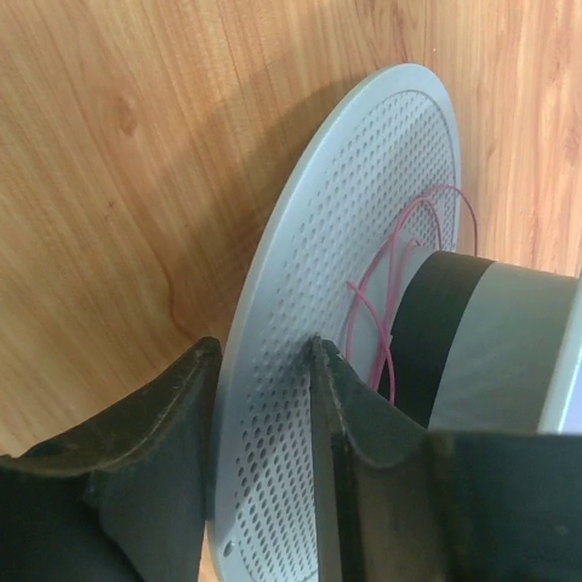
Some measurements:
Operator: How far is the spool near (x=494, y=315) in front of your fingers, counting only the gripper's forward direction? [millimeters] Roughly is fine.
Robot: 26
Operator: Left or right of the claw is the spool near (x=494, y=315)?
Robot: right
